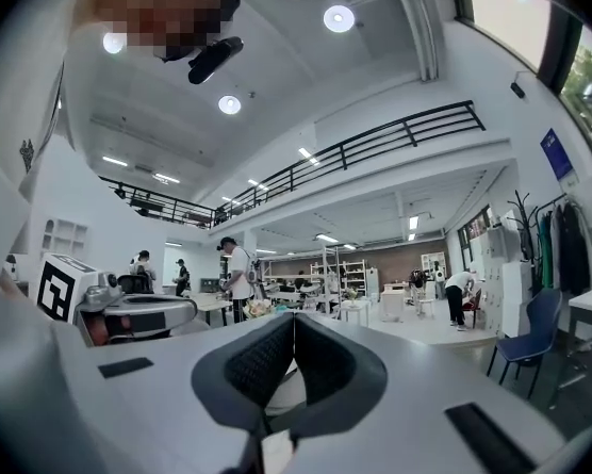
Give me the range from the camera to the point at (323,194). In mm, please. approximately 2760 mm
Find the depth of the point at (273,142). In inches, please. approximately 162.2 in
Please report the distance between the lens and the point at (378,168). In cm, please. approximately 212.8 cm
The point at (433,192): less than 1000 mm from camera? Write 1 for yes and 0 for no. 0
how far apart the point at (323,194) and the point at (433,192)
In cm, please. approximately 238.6 cm
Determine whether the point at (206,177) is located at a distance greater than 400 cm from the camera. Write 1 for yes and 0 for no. 1
